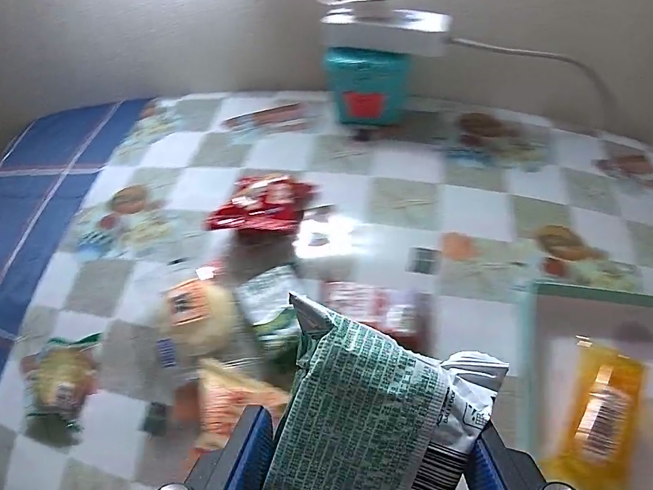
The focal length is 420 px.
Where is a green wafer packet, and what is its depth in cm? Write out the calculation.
Location: (379, 430)
Opposite edges: (284, 412), (464, 469)
Size in the image = sqrt((464 - 284)**2 + (469 - 412)**2) = 189 px
Actual size ~ 4.6 cm
Depth = focal length * actual size / size in the image = 420 * 4.6 / 189 = 10.2 cm
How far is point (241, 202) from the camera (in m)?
0.32
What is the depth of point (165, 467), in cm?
25.3
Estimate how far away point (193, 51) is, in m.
0.42
